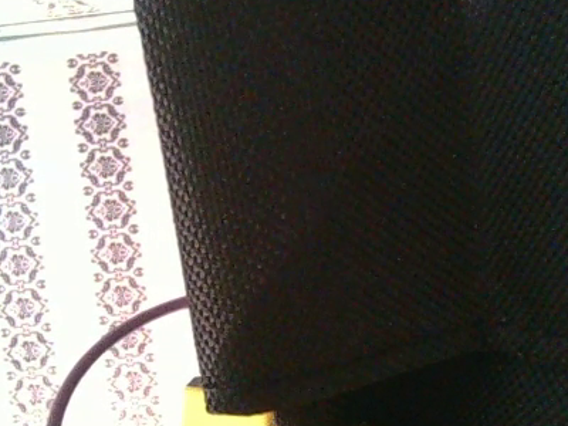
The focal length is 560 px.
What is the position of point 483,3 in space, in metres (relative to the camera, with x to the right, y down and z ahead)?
(0.027, -0.029, 0.076)

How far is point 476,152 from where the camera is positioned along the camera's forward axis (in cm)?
8.0

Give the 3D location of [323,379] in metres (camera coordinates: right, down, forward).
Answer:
(0.005, 0.021, 0.071)

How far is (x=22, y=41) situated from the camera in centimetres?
79.7

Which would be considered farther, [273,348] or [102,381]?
[102,381]

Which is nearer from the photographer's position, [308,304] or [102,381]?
[308,304]

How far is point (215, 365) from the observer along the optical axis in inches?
2.78

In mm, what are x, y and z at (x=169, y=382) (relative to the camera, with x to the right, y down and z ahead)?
(-156, 233, 764)

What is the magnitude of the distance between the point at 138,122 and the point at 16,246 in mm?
238

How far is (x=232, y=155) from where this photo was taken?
0.07 m

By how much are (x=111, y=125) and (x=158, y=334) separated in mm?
295

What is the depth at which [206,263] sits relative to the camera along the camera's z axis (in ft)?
0.23

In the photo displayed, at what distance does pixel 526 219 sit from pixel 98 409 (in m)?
0.79

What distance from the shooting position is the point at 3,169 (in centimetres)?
79.0

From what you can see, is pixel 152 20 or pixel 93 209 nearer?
pixel 152 20

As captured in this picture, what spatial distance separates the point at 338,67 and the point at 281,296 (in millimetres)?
30

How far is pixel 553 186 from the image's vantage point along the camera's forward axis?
0.07 meters

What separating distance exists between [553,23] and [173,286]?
2.445ft

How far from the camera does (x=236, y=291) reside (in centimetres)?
7.0

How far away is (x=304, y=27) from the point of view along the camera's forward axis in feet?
0.23

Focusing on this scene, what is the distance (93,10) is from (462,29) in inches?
30.25
